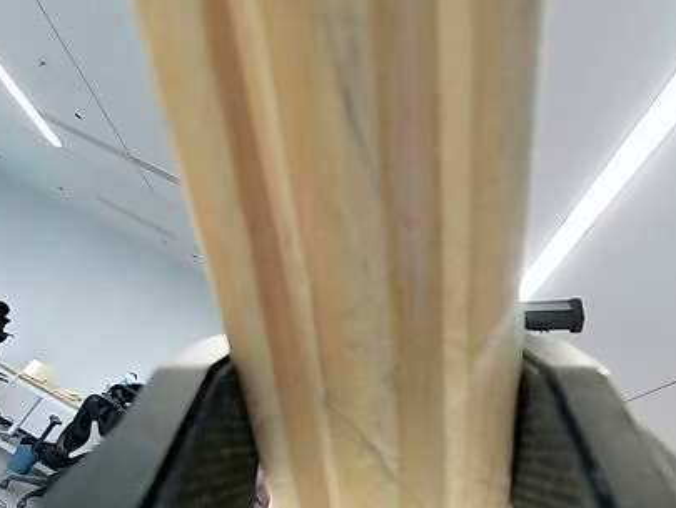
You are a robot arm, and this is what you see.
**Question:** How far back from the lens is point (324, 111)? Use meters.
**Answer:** Estimated at 0.062 meters.

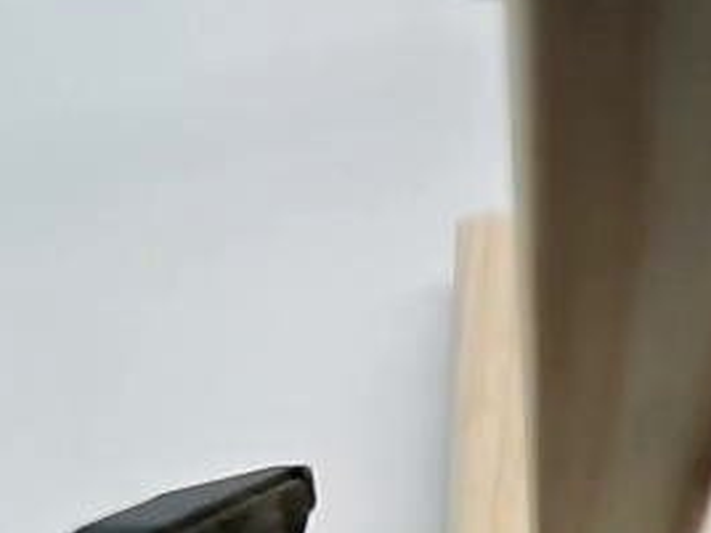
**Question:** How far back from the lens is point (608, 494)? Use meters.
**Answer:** Estimated at 0.059 meters.

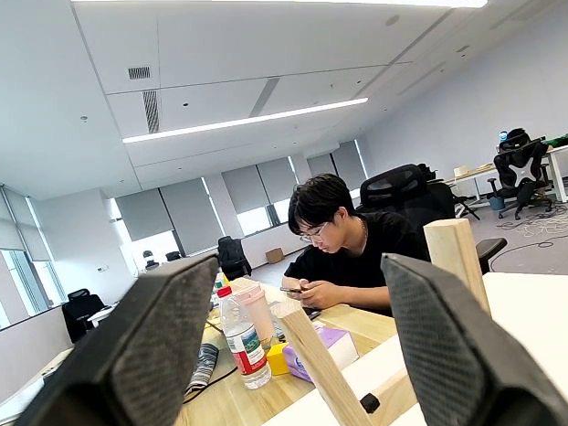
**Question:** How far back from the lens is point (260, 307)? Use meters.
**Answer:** Estimated at 0.628 meters.

